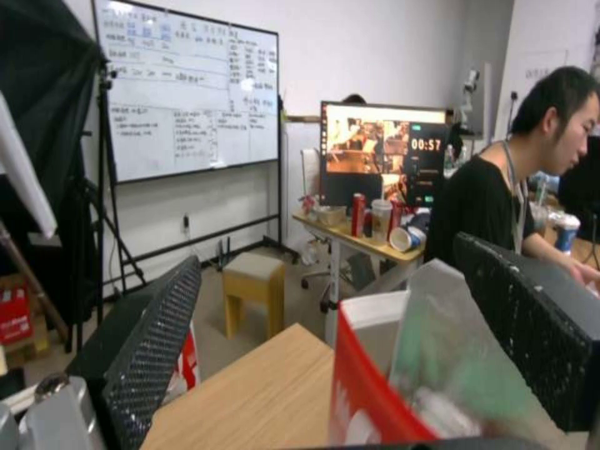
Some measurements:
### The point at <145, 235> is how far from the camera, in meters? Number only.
2.432

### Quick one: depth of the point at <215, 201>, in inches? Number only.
111.7

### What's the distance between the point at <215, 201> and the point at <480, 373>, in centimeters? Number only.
265.1

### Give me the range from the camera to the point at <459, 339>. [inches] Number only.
17.2

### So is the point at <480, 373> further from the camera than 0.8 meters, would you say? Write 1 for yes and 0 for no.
0

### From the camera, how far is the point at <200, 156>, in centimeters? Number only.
238.4

